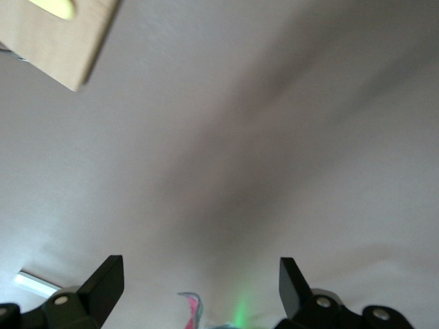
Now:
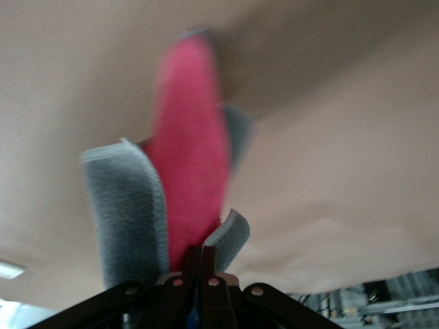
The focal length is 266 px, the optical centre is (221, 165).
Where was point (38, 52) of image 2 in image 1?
[137, 127]
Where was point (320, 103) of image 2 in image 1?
[369, 155]
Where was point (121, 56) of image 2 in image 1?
[198, 126]
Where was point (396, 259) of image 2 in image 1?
out of view
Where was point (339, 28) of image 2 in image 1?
[380, 95]
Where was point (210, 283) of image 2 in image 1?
on the gripper
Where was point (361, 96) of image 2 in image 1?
[408, 147]
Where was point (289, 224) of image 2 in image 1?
[346, 267]
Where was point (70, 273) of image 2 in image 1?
[133, 310]
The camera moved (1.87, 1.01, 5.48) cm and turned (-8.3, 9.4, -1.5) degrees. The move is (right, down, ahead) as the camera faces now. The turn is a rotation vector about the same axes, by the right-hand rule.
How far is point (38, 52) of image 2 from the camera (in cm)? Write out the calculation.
In image 1: (137, 127)
Lens distortion: small
Corrected for the turn = (137, 127) rotated by (8.3, -9.4, 1.5) degrees = (84, 79)
Parallax in x = 84 - 38 = 46 px
Pixels from centre = 84 - 221 = -137 px
Depth = (focal length * move right - pixels from centre * move ahead) / parallax = (266 * 1.87 - (-137) * 5.48) / 46 = (497.42 - (-750.76)) / 46 = 1248.18 / 46 = 27.1 cm
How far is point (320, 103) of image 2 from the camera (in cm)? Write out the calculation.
In image 1: (369, 155)
Lens distortion: small
Corrected for the turn = (369, 155) rotated by (8.3, -9.4, 1.5) degrees = (318, 121)
Parallax in y = 121 - 103 = 18 px
Pixels from centre = 121 - 165 = -44 px
Depth = (focal length * move down - pixels from centre * move ahead) / parallax = (266 * 1.01 - (-44) * 5.48) / 18 = (268.66 - (-241.12)) / 18 = 509.78 / 18 = 28.3 cm
